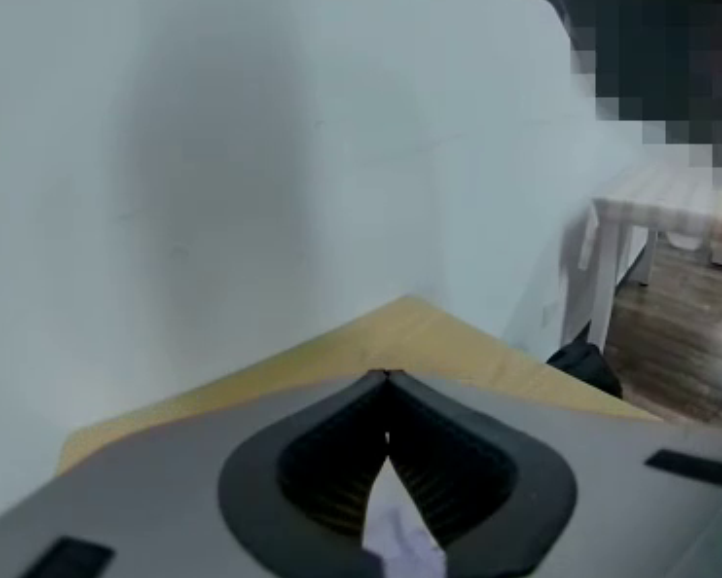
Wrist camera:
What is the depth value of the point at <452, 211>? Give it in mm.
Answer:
523 mm
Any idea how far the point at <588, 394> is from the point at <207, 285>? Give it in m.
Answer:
0.475 m
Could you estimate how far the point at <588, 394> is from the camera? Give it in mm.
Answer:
273 mm
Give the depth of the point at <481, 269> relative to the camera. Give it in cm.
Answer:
62.4 cm
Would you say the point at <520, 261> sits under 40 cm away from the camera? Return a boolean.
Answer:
false
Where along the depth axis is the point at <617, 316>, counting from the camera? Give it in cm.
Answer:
122.1 cm
